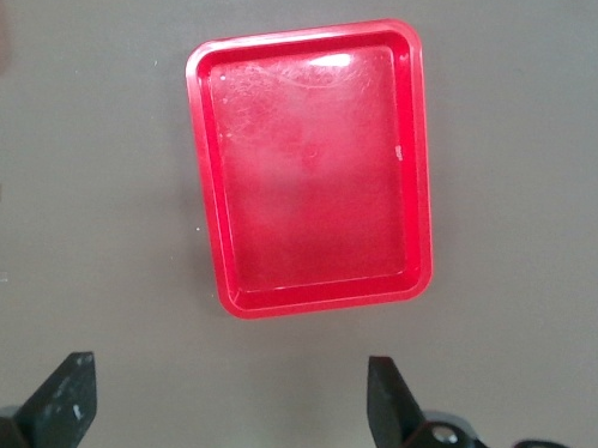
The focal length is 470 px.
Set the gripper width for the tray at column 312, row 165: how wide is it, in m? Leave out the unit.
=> 0.263
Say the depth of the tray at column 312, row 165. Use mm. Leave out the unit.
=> 562
